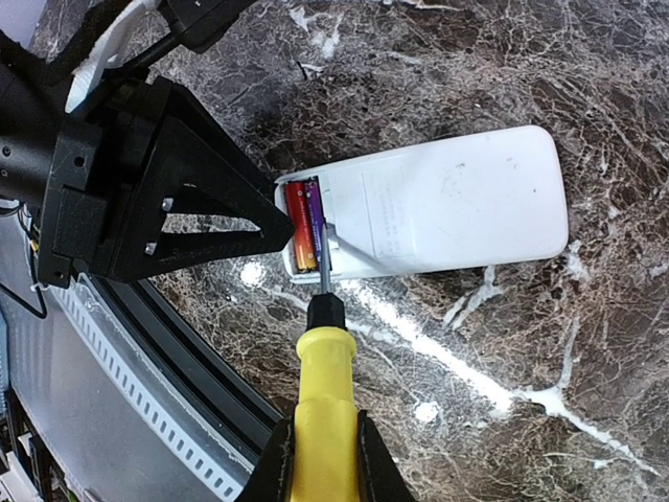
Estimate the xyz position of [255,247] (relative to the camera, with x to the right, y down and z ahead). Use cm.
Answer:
(-3.1, -0.2, 15.7)

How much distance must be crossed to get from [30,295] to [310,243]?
1.370 ft

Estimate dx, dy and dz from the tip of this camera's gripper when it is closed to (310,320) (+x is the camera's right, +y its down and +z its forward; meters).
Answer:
(-0.005, -0.030, 0.020)

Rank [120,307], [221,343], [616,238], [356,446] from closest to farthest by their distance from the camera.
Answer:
[356,446] < [616,238] < [221,343] < [120,307]

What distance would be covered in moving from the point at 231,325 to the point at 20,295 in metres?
0.403

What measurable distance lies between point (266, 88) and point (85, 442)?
0.457m

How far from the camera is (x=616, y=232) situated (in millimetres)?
123

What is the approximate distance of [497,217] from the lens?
13.0cm

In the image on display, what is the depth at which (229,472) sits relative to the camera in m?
0.230

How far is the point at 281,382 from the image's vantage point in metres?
0.202

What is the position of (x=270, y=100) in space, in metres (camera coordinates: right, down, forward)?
(-0.030, -0.083, 0.185)

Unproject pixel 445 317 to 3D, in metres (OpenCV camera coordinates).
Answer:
(0.057, 0.031, 0.161)

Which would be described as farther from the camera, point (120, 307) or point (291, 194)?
point (120, 307)

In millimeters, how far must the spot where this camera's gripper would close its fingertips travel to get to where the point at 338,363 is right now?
21

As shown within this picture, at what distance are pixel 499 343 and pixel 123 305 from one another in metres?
0.267

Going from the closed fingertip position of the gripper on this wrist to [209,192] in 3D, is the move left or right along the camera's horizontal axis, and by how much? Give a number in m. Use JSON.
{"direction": "left", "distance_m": 0.042}

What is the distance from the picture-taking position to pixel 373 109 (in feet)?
0.535

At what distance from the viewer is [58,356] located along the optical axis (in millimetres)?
331

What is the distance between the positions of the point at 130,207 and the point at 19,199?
5.2cm

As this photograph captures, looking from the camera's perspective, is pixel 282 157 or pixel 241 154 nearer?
pixel 241 154

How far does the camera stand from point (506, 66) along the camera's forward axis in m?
0.135

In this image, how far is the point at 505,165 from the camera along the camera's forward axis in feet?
0.414

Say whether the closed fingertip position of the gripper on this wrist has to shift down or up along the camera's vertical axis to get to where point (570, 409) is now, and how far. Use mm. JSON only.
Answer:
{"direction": "down", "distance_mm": 27}

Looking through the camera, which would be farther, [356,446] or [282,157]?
[282,157]

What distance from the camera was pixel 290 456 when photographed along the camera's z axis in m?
0.073

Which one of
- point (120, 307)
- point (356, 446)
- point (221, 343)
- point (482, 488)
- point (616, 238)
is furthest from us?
point (120, 307)

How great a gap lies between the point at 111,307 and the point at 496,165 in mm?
295
